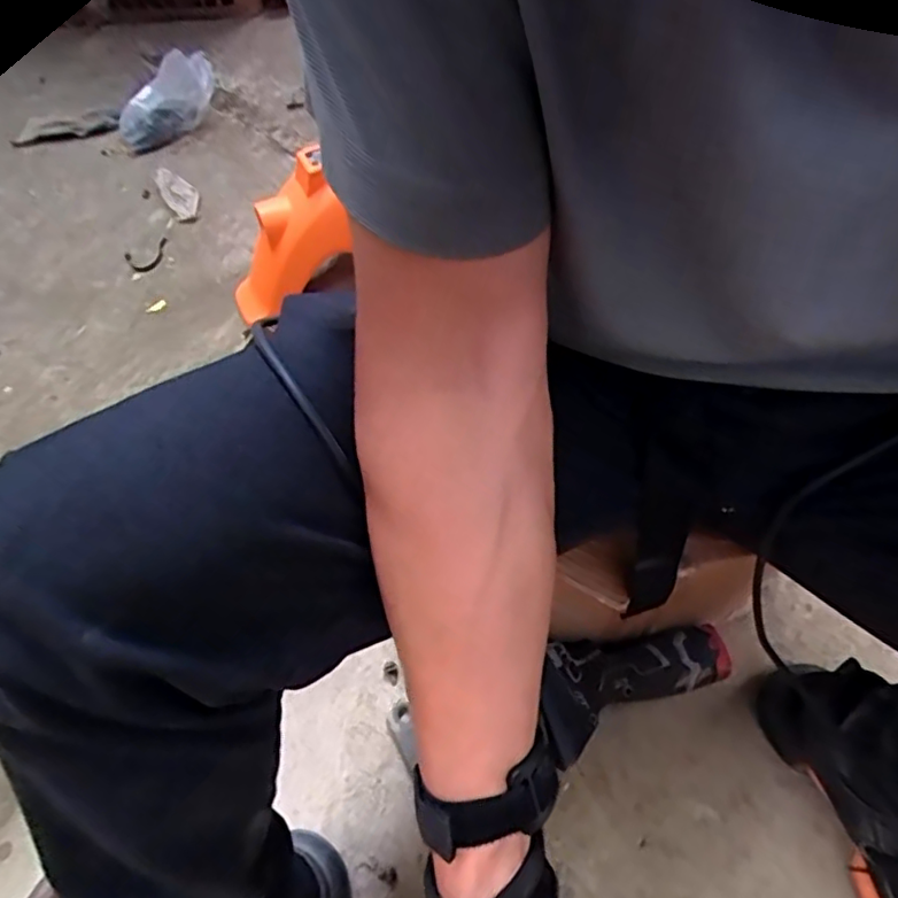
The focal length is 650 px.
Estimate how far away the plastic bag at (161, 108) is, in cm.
129.3
